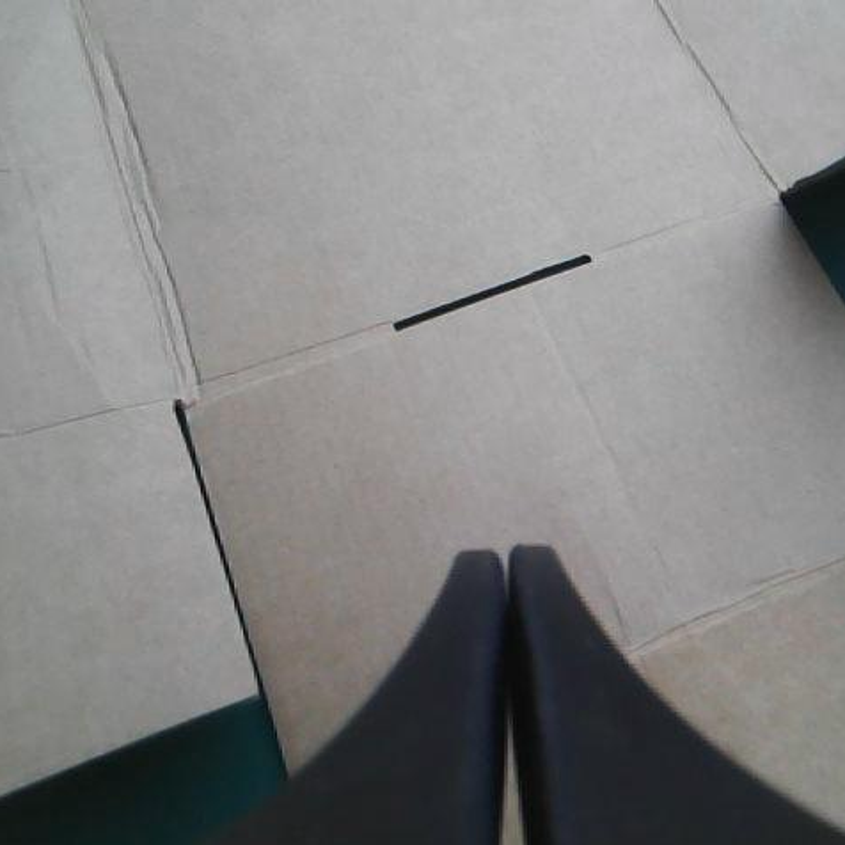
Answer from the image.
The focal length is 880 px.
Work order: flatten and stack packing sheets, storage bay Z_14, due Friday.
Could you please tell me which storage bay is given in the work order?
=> Z_14
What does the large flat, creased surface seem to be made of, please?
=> Cardboard
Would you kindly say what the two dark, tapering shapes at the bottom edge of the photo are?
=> They appear to be the fingers of the gripper.
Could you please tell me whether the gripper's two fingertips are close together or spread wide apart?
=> Close together
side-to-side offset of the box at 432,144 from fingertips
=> Around 1.9cm to the left.
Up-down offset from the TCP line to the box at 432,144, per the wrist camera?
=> Target offset 4.6cm up.
